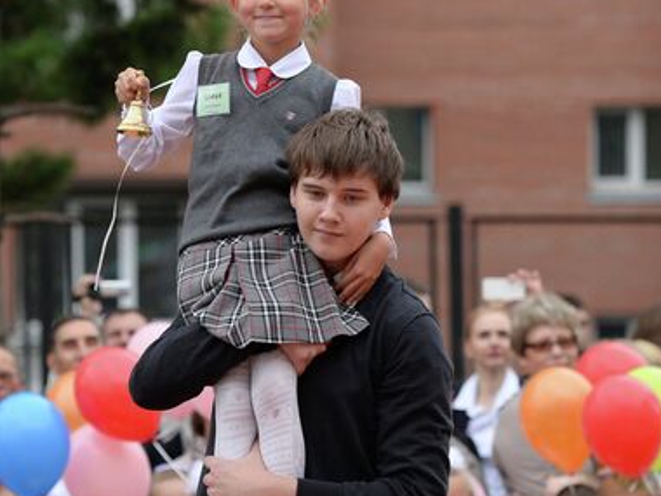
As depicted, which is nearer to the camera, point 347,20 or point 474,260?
point 474,260

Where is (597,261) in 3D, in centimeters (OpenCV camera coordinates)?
(259, 14, 3667)

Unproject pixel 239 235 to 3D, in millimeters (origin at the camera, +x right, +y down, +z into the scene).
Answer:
(-166, -22, 6850)

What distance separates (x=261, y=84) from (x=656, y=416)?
5.60 m

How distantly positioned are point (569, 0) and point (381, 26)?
2.16m

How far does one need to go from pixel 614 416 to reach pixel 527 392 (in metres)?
0.82

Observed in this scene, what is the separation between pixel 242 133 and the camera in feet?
22.7

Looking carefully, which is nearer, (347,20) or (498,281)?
(498,281)

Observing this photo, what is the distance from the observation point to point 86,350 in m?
15.1

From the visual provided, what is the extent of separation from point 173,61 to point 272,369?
13.2 m

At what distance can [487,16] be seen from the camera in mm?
41664

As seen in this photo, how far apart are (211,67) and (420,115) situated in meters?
34.9

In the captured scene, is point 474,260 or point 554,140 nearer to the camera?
point 474,260

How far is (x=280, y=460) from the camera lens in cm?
661

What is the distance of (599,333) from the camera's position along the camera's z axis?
3366 cm

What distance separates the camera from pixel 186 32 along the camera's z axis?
19.8 m

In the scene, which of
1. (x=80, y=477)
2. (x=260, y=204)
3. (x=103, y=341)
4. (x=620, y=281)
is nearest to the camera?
(x=260, y=204)

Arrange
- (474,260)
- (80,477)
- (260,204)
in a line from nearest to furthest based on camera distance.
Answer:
1. (260,204)
2. (80,477)
3. (474,260)

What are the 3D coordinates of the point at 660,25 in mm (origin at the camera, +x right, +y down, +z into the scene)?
(3638, -2457, 41722)

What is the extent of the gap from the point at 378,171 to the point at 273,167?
312 millimetres

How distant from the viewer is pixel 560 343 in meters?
14.3

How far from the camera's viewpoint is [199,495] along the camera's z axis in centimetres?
694

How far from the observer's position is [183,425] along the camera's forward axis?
15.0 metres
